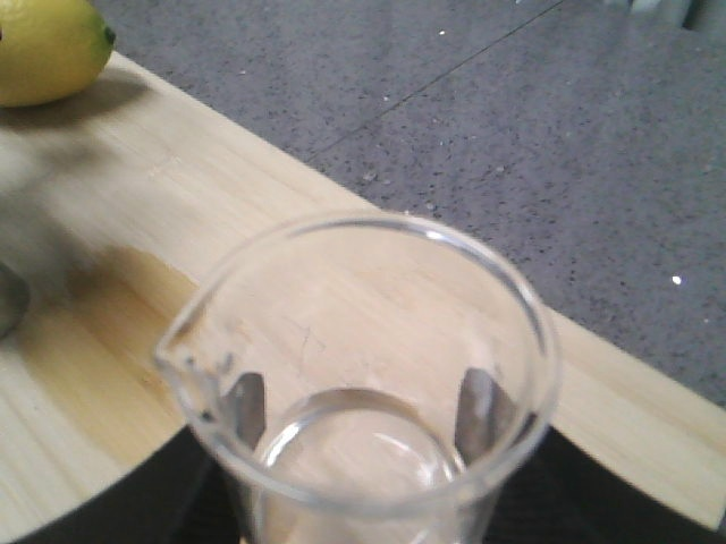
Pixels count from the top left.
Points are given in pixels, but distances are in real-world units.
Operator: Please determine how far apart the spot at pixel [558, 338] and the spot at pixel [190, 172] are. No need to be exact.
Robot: about 17 centimeters
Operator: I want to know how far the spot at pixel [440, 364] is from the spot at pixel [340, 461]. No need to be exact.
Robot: about 4 centimeters
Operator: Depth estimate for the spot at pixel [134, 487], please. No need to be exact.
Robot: about 7 centimeters
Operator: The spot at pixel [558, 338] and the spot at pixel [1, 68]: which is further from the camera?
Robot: the spot at pixel [1, 68]
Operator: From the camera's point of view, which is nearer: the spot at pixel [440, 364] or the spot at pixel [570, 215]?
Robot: the spot at pixel [440, 364]
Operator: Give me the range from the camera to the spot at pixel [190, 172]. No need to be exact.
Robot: about 25 centimeters
